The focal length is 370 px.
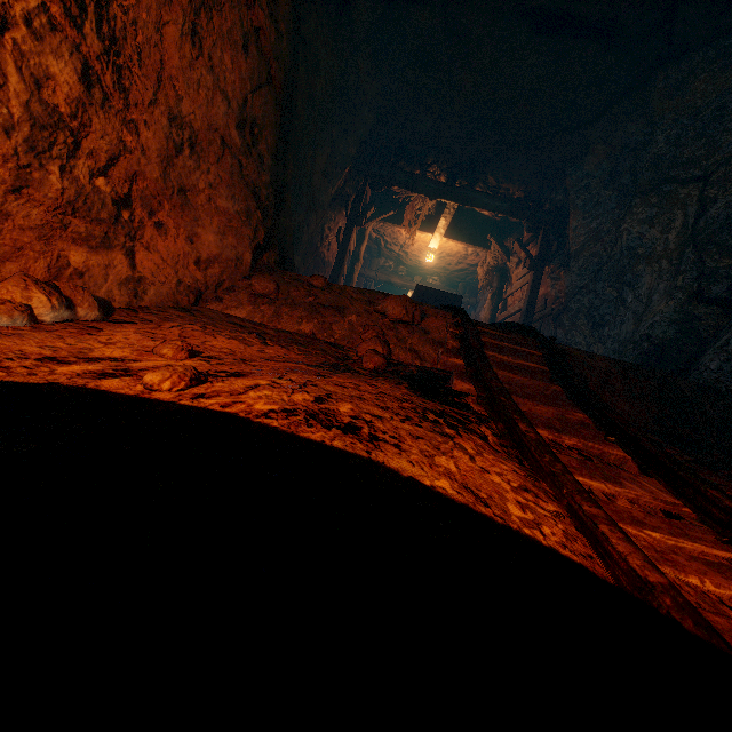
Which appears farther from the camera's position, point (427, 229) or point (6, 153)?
point (427, 229)

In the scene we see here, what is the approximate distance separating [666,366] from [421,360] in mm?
2921

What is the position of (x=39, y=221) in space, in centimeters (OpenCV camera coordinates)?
(-167, -74, 187)

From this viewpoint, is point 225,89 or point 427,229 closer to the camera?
point 225,89

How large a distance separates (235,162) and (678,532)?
138 inches

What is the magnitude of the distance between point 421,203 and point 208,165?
25.5 ft

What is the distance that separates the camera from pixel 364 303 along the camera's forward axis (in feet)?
10.4

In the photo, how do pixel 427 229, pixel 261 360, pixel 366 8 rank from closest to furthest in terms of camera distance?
pixel 261 360, pixel 366 8, pixel 427 229

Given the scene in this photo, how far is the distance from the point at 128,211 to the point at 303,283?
136cm

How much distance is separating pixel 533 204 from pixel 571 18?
3.20m

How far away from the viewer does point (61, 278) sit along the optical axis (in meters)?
2.04

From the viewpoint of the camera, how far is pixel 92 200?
2.07 metres

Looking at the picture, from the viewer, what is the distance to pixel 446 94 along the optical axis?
21.2 feet

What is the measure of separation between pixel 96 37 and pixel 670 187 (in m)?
6.39

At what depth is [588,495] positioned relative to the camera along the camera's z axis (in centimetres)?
113

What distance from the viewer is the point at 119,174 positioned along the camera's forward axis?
85.6 inches

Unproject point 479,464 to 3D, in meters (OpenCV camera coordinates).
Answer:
(0.37, 0.32, 1.18)

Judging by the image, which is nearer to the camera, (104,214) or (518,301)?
(104,214)

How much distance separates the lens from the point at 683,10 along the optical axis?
14.5 feet

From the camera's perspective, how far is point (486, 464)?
121cm

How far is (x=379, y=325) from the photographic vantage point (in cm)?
304

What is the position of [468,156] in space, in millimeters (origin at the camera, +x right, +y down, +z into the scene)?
(2152, -4413, 7695)

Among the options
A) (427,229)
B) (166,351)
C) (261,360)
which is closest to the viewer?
(166,351)
